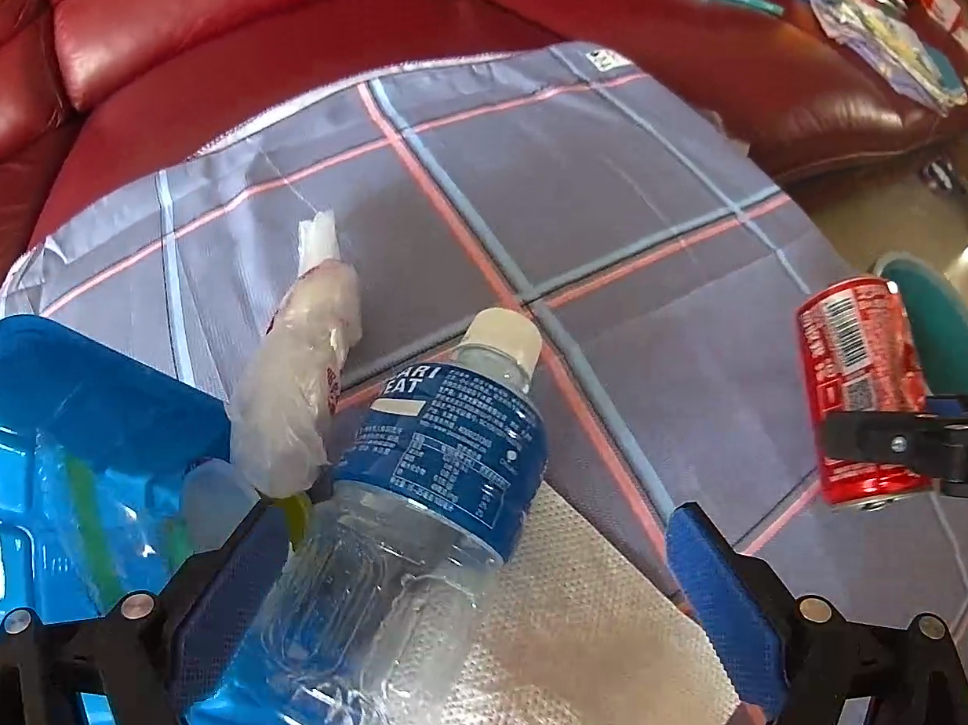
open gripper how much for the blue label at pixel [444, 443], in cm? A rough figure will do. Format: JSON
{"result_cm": 6}

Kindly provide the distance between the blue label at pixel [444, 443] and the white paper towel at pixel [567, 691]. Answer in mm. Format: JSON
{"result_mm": 101}

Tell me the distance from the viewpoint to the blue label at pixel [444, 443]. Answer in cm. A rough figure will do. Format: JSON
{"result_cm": 14}

